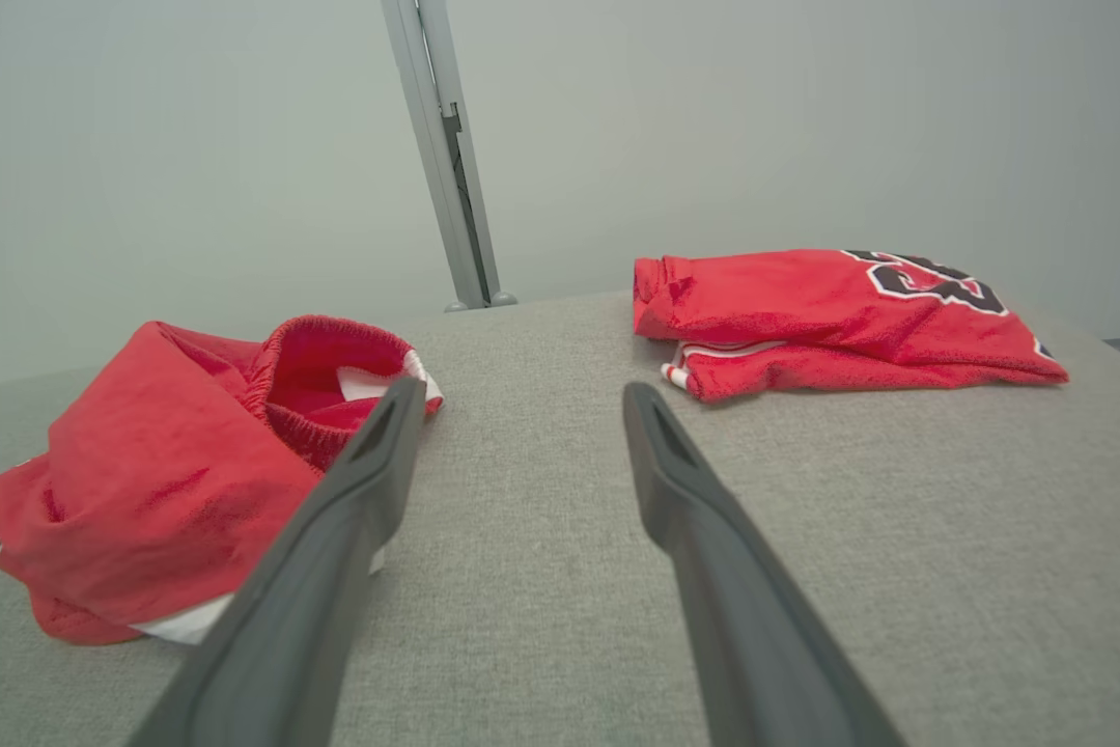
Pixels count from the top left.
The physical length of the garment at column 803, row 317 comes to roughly 0.211 metres.
